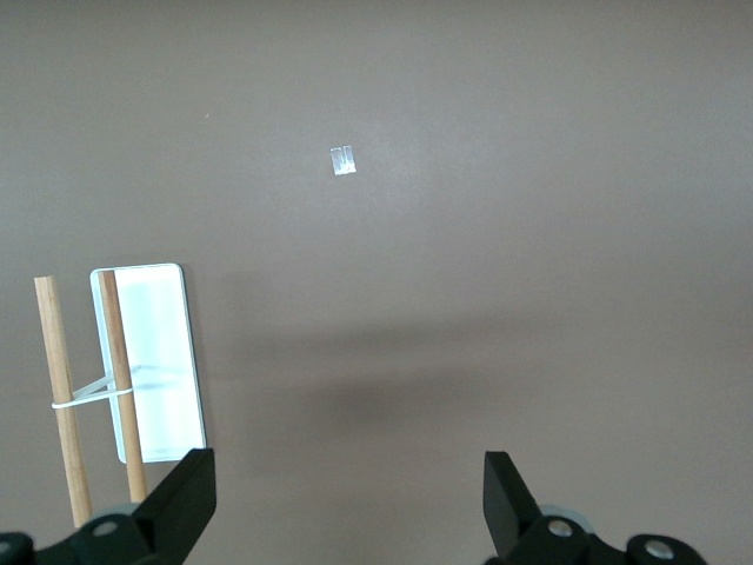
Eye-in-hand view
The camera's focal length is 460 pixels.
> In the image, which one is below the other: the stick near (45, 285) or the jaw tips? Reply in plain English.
In the image, the jaw tips are below the stick near (45, 285).
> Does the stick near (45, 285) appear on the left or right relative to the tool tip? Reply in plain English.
Aligning the TCP with the stick near (45, 285) requires a shift to the left.
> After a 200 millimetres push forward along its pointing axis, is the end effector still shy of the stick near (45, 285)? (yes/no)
yes
